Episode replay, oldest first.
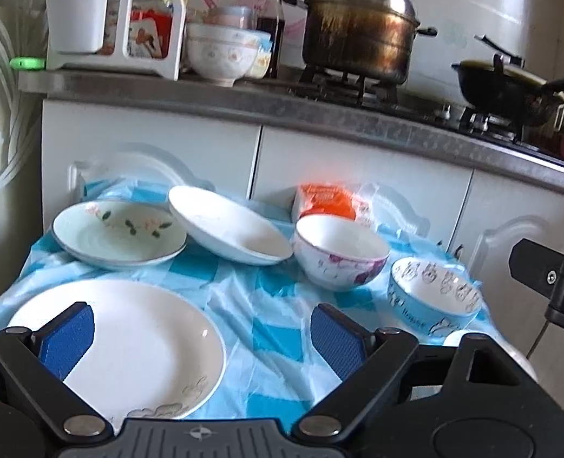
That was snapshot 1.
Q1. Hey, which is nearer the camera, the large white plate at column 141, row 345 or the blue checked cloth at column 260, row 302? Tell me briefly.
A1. The large white plate is closest.

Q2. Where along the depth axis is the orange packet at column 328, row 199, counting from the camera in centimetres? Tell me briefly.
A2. Maybe 64.1 centimeters.

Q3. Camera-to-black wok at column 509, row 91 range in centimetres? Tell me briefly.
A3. It's 73.2 centimeters away.

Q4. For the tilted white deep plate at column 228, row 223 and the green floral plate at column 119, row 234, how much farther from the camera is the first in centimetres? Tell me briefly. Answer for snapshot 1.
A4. 8.4 centimeters, approximately.

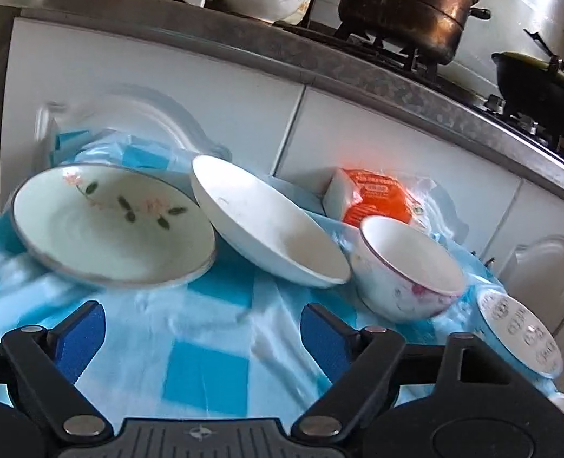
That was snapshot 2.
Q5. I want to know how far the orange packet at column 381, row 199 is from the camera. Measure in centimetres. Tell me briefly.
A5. I'd say 49.7 centimeters.

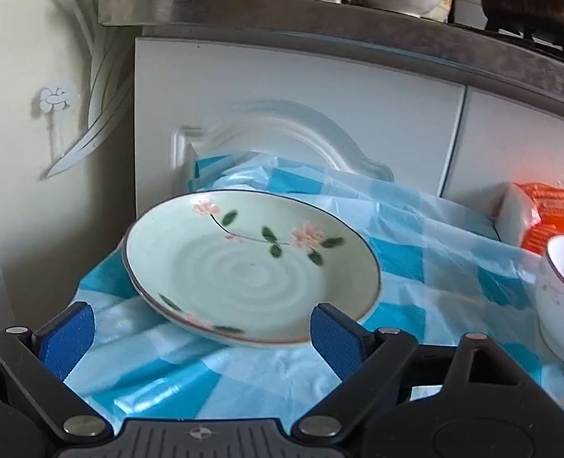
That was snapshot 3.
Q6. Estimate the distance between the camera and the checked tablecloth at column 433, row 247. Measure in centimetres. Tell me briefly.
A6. Somewhere near 36.4 centimeters.

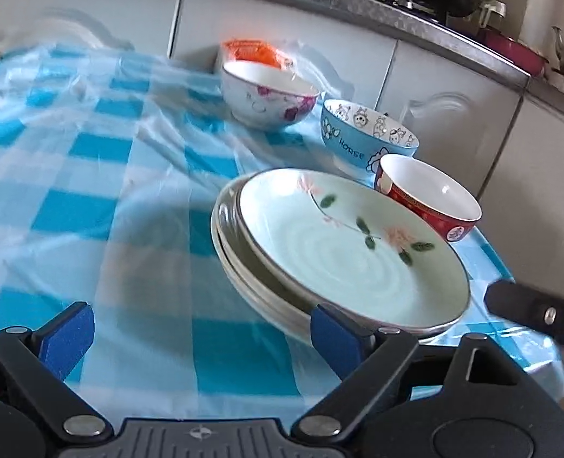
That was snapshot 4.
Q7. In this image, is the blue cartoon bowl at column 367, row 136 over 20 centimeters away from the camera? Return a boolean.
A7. true

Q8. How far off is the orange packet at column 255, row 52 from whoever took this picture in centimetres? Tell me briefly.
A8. Roughly 56.8 centimeters.

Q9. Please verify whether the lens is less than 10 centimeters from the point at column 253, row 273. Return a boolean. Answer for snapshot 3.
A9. false

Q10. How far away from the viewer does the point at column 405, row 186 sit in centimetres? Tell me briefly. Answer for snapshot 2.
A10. I'd say 52.9 centimeters.

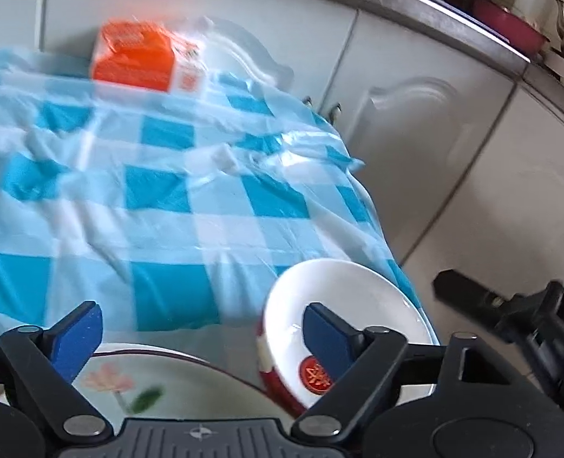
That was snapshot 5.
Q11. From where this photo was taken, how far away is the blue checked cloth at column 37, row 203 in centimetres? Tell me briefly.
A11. Depth: 23.4 centimeters.

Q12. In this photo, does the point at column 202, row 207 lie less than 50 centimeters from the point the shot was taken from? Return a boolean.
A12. true

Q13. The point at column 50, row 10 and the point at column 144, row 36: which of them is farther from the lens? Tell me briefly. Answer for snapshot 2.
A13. The point at column 144, row 36, by depth.

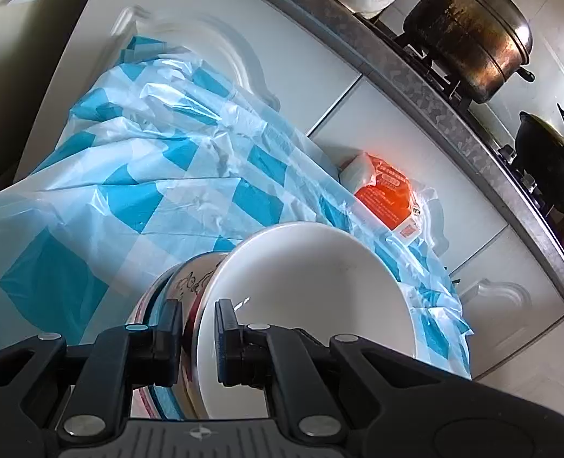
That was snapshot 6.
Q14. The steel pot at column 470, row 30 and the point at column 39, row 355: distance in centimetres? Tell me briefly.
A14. ~76.6 centimeters

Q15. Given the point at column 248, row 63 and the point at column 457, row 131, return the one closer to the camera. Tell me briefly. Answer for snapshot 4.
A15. the point at column 248, row 63

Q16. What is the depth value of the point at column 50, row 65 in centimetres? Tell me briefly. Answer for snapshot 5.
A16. 36.8 centimeters from the camera.

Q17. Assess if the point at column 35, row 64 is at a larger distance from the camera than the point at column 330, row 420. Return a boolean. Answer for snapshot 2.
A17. true

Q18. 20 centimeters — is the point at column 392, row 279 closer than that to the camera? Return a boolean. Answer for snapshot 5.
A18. false

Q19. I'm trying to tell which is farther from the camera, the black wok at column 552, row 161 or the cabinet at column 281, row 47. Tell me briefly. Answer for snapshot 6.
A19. The black wok sits farther back.

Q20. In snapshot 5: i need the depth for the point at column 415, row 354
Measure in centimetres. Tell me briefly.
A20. 9.3 centimeters or so.

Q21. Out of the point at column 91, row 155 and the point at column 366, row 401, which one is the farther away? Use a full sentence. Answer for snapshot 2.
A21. The point at column 91, row 155 is the more distant one.

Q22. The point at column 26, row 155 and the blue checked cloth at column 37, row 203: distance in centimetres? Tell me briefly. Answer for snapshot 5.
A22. I get 5.9 centimeters.

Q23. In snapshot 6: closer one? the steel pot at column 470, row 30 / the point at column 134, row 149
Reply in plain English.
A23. The point at column 134, row 149, by the look of it.

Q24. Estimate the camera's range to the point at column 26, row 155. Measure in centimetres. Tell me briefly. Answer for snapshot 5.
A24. 26.2 centimeters, roughly.

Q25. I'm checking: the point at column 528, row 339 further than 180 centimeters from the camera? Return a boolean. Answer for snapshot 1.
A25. false

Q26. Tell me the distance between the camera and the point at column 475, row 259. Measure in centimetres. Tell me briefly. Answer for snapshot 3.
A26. Roughly 35.4 centimeters.

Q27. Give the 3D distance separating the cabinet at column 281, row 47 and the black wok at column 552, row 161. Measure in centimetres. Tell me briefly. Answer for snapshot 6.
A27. Close to 68.4 centimeters.

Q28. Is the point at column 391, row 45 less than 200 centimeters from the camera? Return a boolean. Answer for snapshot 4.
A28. true

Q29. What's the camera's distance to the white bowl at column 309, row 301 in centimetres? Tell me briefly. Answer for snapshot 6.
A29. About 19.6 centimeters from the camera.

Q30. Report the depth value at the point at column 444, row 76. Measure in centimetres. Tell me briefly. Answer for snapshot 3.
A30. Roughly 40.5 centimeters from the viewpoint.

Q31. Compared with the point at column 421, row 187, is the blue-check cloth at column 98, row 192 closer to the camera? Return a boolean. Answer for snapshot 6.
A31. true

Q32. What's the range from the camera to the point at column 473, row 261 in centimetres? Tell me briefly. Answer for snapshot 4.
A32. Estimated at 36.4 centimeters.

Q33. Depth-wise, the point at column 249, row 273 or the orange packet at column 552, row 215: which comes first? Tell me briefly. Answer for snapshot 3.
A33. The point at column 249, row 273.

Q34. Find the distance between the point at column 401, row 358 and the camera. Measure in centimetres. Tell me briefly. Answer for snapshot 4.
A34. Roughly 8.6 centimeters.

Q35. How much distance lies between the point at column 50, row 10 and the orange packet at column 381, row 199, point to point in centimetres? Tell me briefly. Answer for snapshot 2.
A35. It comes to 46.2 centimeters.

